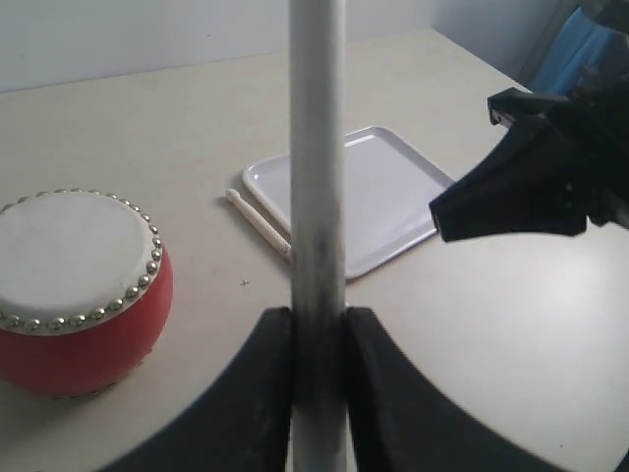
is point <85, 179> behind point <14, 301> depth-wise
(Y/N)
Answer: Y.
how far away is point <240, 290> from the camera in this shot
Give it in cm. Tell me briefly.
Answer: From where the picture was taken, point <240, 290> is about 45.7 centimetres away.
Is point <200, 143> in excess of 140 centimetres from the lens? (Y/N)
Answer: N.
